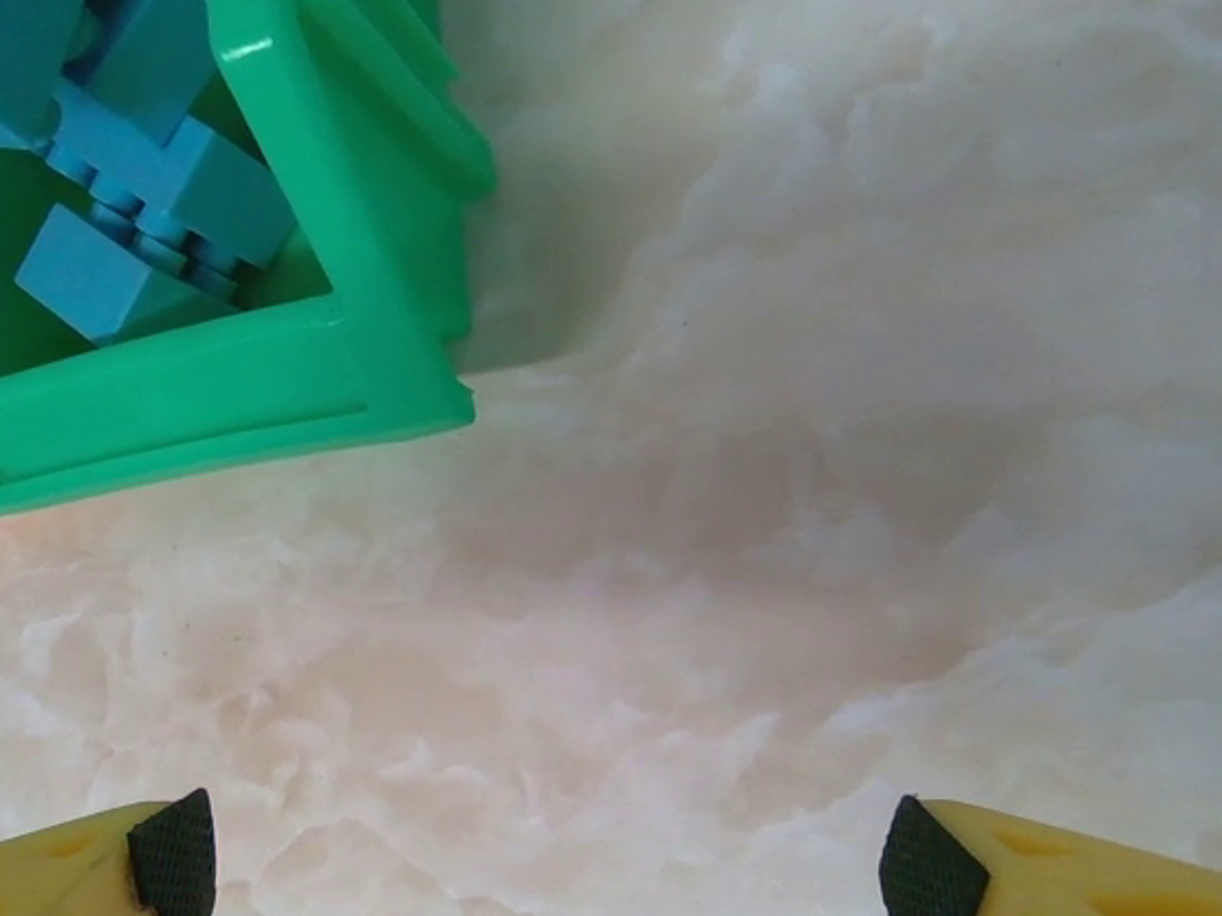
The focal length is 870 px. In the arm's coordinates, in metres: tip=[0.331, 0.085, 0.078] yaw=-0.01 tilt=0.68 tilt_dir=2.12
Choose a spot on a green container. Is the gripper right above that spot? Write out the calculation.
Green container: at (14, 415)
Going straight down, the gripper lands at: (691, 753)
Gap right in the image ≈ -0.118 m
Gap up in the image ≈ 0.063 m
Image right, in the arm's axes = (cos(yaw), sin(yaw)) = (cos(-0.01), sin(-0.01)) = (1.000, -0.010)
Image up, in the arm's axes = (-sin(yaw), cos(yaw)) = (0.010, 1.000)
Move = gap right × image right + gap up × image up = -0.118 × (1.000, -0.010) + 0.063 × (0.010, 1.000) = (-0.117, 0.064) m
New position = tip + move = (0.331, 0.085) + (-0.117, 0.064) = (0.214, 0.149) m
Distance to move = √((-0.117)² + 0.064²) = 0.133 m
Lined up (within 0.02 m)? 0.133 ≥ 0.02, so no
